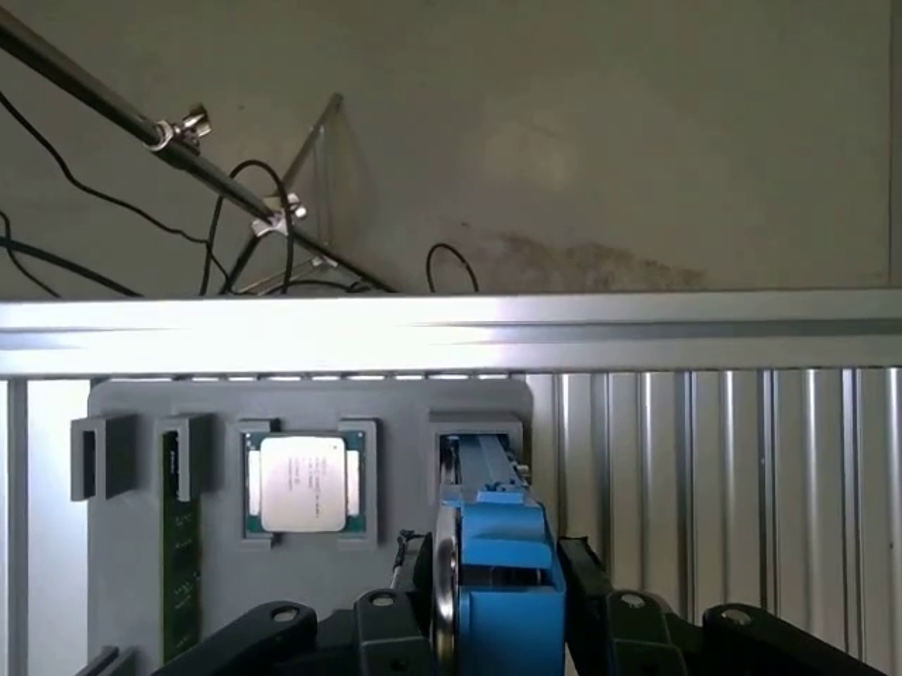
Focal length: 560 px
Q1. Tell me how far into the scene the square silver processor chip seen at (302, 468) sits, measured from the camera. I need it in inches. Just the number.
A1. 9.5

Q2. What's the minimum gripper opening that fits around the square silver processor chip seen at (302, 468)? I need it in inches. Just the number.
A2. 1.5

